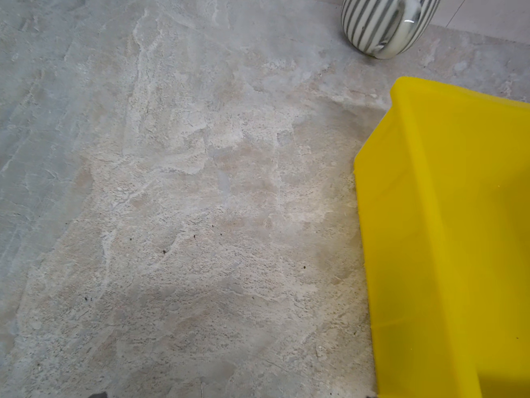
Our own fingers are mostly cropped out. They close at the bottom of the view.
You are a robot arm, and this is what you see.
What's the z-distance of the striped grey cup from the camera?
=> 278 mm
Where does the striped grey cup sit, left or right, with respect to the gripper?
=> right
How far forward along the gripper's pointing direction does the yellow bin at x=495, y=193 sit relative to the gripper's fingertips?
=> 197 mm
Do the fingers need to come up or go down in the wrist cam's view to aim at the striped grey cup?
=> up
